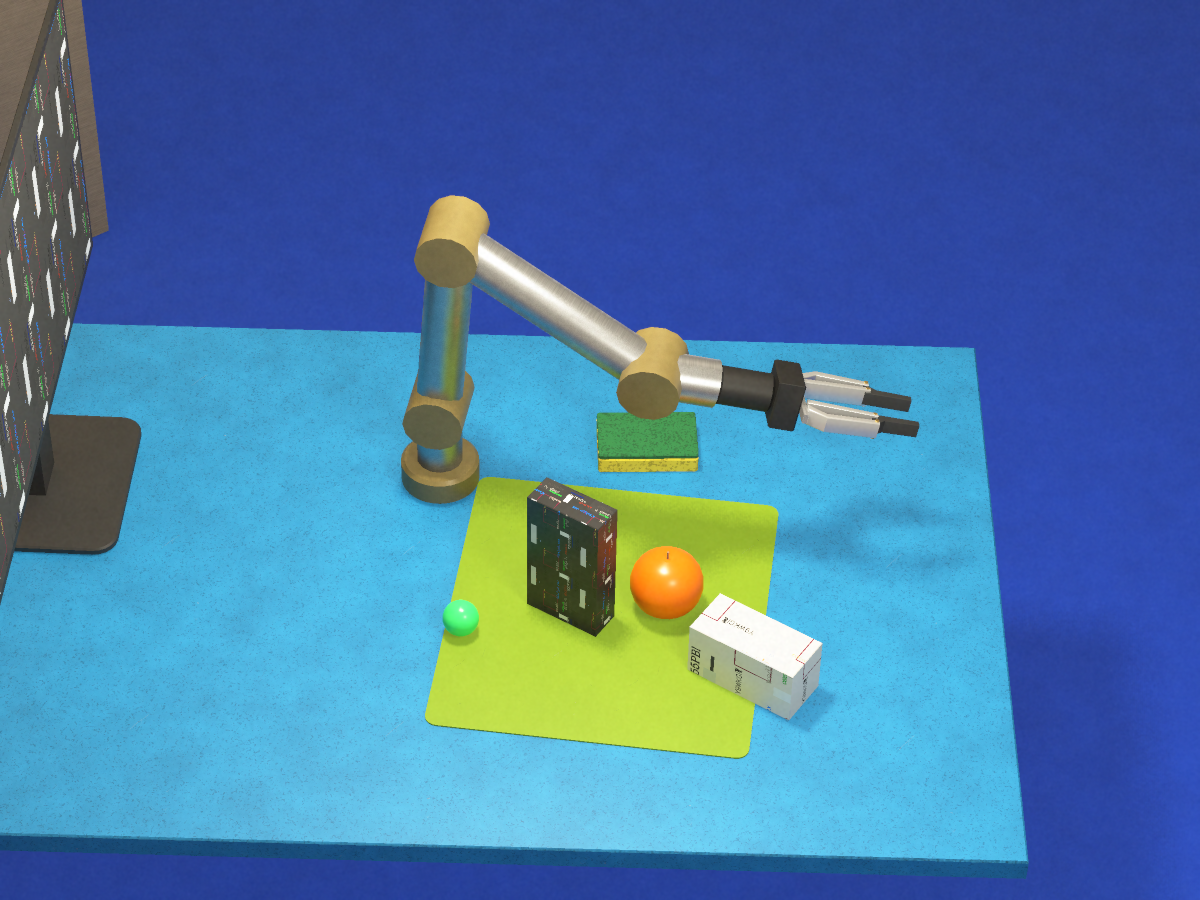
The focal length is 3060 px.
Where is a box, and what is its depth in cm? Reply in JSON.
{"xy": [754, 656], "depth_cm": 321.4}
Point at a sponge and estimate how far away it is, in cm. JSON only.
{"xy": [647, 443], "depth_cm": 351.3}
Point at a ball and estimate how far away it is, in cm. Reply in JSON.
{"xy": [460, 618], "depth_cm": 329.4}
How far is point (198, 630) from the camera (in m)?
3.323
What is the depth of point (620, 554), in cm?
341.7
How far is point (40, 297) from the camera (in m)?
3.332
